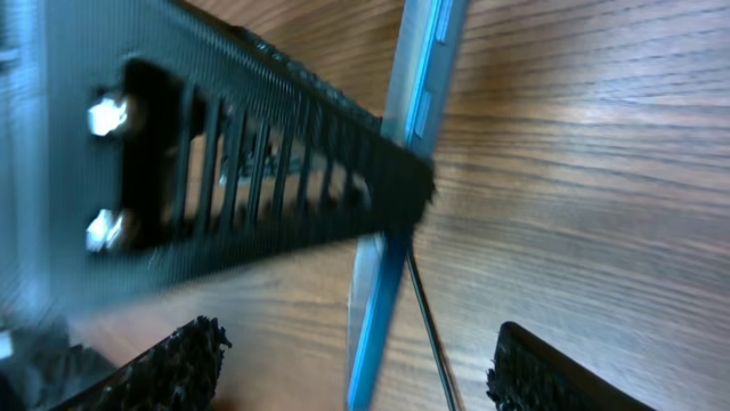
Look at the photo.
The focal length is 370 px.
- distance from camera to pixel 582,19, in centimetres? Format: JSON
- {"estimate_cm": 18.7}
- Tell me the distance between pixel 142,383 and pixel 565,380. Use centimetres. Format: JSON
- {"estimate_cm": 7.3}
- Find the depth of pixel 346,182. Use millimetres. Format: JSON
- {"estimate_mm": 76}
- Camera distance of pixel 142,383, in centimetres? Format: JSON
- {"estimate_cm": 6.2}
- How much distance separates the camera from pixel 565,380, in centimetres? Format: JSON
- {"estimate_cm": 6.5}
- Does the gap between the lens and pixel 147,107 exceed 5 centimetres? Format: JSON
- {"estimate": true}
